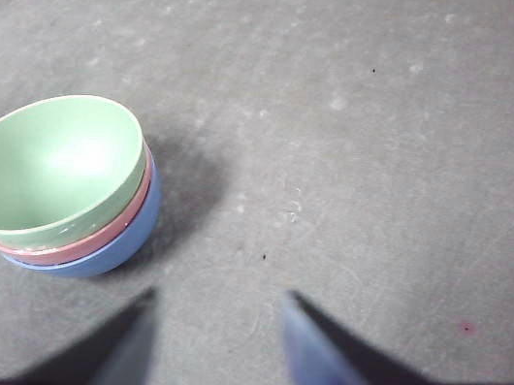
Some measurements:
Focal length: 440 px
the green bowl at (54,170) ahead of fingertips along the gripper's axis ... 287 millimeters
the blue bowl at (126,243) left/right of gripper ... Left
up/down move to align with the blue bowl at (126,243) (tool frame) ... Down 75 millimeters
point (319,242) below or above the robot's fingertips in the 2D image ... Above
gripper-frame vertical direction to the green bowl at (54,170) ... Down
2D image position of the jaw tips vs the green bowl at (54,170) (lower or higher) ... Lower
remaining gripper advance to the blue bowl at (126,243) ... 196 millimeters
